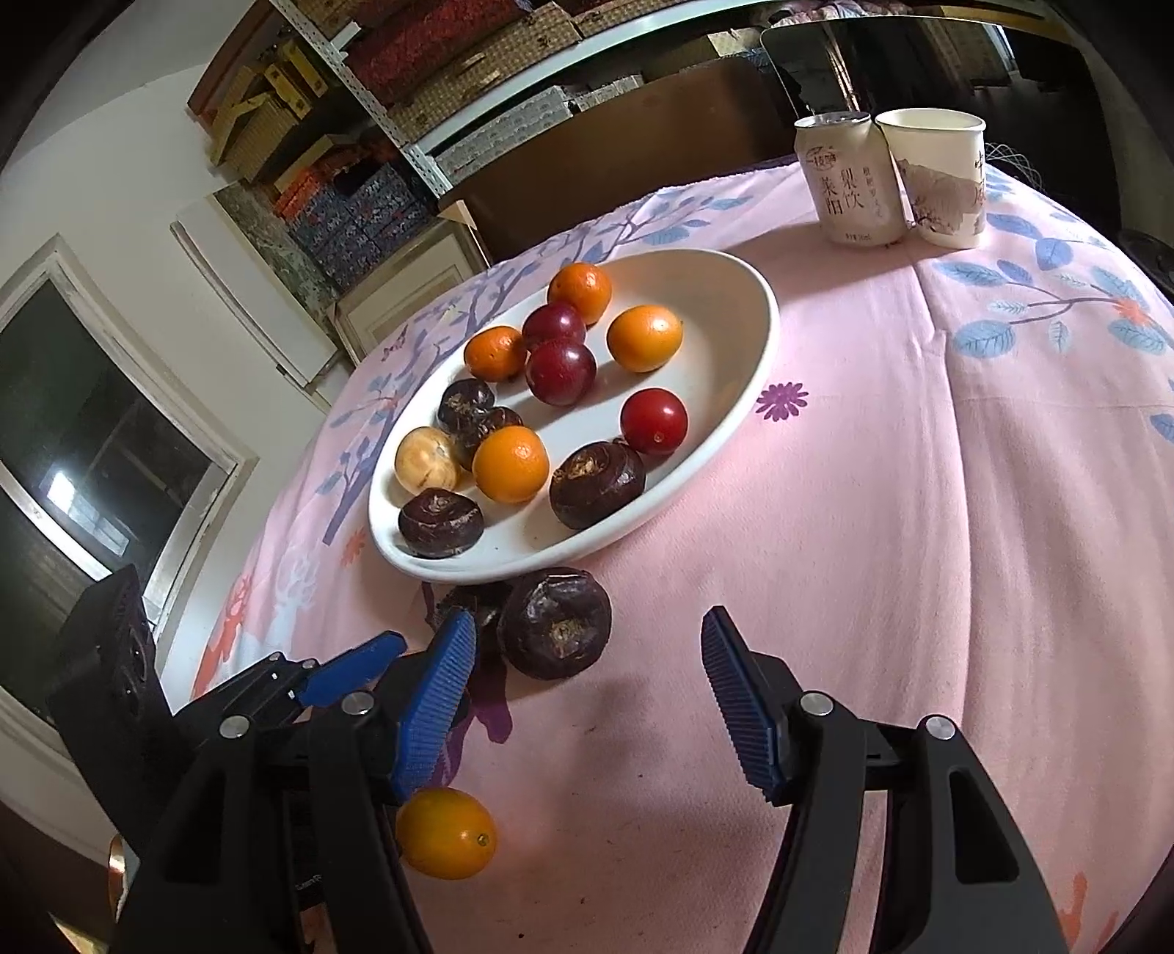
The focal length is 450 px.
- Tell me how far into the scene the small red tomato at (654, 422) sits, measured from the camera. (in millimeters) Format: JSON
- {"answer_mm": 177}
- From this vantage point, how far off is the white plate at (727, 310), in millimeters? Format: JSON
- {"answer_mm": 222}
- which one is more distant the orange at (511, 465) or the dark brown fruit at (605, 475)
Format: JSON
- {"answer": "orange"}
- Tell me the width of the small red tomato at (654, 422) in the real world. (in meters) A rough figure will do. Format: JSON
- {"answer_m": 0.03}
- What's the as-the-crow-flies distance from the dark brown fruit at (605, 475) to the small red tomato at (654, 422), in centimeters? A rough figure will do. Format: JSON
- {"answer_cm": 3}
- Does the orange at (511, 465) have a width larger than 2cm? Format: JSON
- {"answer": true}
